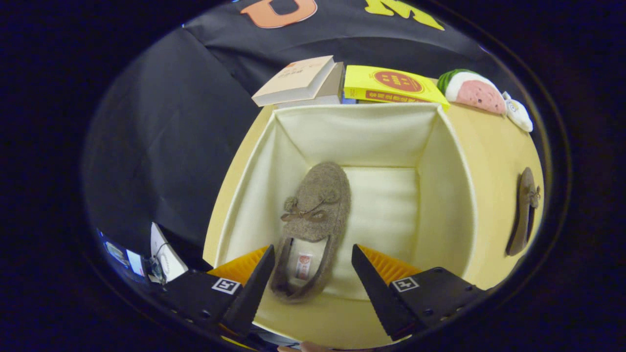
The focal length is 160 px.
For this image, determine the depth of the beige book located at (x=298, y=77). [millimeters] Depth: 319 mm.
Could you estimate how far the surface at (x=273, y=72) is from the camera? [millimeters] It's roughly 594 mm from the lens.
How far from the camera would you say the surface at (x=222, y=124) is? [millimeters] 665 mm, roughly.
How far into the scene is the yellow book located at (x=391, y=85), counting from the camera? [millimeters] 284 mm, roughly.
From the camera, how far is the brown fuzzy shoe located at (x=313, y=220)? [millimeters] 198 mm, roughly.
How far is the surface at (x=241, y=167) from where the picture was taken? [millimeters] Somewhere near 370 mm.
